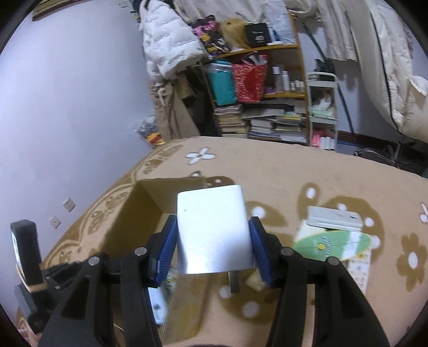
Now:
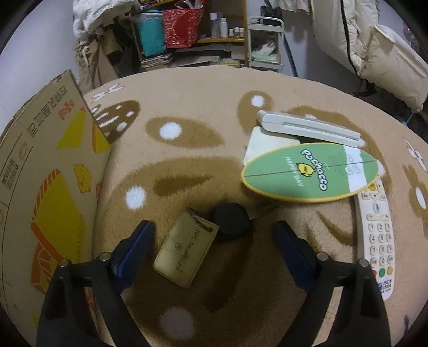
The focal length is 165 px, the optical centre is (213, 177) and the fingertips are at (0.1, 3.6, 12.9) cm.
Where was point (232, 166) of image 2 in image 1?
[290, 240]
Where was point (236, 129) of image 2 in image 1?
[295, 216]
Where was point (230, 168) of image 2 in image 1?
[289, 240]
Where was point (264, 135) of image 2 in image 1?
[307, 225]
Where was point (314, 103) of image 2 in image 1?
[347, 191]
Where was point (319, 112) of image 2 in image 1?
[349, 199]
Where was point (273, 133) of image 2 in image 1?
[312, 225]
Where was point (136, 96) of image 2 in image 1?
[230, 173]
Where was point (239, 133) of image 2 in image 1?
[296, 219]
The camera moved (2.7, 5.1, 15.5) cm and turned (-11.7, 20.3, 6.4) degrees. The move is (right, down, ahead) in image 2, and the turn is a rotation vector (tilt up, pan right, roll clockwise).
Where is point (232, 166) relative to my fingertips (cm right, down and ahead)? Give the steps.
Same point in image 1: (290, 240)
Lens distortion: too large to triangulate
Estimated depth ≈ 14.4 cm
Right of the camera = (x - centre x) · depth / focal length = (232 - 213) · 14.4 / 165 = 1.7 cm
Down from the camera = (y - centre y) · depth / focal length = (166 - 177) · 14.4 / 165 = -1.0 cm
Offset = (right, down, depth) - fingertips = (1.7, -1.0, 14.4) - (0.1, 3.6, 12.9) = (1.6, -4.6, 1.5) cm
Between the fingers? no
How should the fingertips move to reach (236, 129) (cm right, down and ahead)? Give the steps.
Same point in image 1: (295, 216)
Lens distortion: too large to triangulate
Estimated depth ≈ 17.2 cm
Right of the camera ≈ 2.6 cm
Down from the camera ≈ -5.2 cm
Offset = (right, down, depth) - fingertips = (2.6, -5.2, 17.2) - (0.1, 3.6, 12.9) = (2.5, -8.8, 4.3) cm
Between the fingers? no
